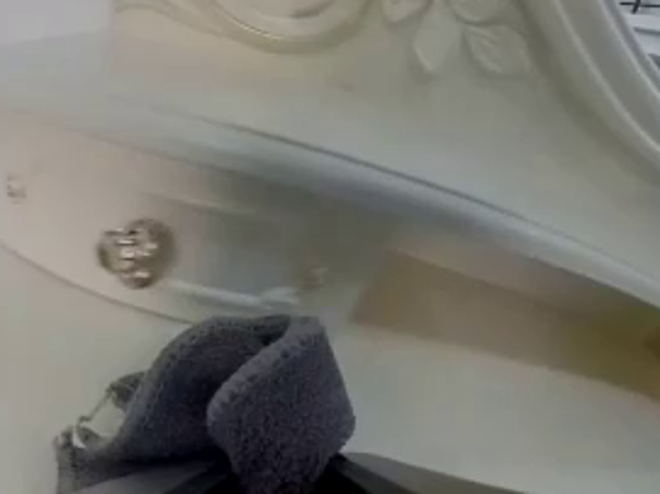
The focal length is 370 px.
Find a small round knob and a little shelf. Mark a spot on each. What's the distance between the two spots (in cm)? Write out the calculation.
Small round knob: at (135, 249), depth ≈ 12.1 cm
Little shelf: at (305, 137), depth ≈ 10.2 cm
Offset across the image ≈ 6.5 cm
Depth offset = 12.1 − 10.2 = 1.9 cm
Total distance = √(offset across the image² + depth offset²) = √(6.5² + 1.9²) = 6.8 cm
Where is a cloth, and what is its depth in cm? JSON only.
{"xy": [264, 397], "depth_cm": 8.8}
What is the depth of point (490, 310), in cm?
23.2
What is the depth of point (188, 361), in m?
0.097
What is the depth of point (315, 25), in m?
0.174
